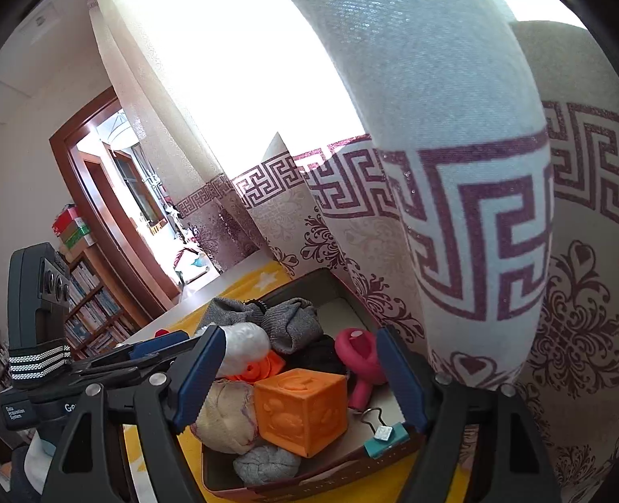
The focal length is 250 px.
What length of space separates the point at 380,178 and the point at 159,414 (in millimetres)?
138

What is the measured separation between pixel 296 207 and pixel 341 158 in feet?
0.688

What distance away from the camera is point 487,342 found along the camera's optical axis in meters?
0.060

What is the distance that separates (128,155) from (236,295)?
482.4 centimetres

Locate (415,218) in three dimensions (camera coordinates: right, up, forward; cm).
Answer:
(2.8, 0.9, 6.1)

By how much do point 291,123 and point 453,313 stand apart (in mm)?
149

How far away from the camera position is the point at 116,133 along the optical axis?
1.925m

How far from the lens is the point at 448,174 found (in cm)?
4.4

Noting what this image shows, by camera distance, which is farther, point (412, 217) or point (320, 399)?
point (320, 399)

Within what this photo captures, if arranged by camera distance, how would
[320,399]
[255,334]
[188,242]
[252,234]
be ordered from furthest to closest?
1. [188,242]
2. [252,234]
3. [255,334]
4. [320,399]

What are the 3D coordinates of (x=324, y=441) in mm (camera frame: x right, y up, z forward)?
(13, -140, 143)

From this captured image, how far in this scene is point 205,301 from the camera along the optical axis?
0.580 m

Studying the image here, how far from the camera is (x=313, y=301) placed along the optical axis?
34.2cm

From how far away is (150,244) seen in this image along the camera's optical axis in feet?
8.624

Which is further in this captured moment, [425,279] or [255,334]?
[255,334]

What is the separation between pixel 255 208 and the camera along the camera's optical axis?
0.329 m

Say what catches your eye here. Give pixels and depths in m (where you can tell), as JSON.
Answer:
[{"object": "teal binder clip", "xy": [384, 437], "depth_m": 0.104}, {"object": "pink toy", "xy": [358, 351], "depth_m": 0.207}, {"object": "red-rimmed box", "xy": [265, 489]}, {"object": "bookshelf", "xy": [92, 307], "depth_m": 1.269}]

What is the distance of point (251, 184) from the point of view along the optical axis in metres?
0.312
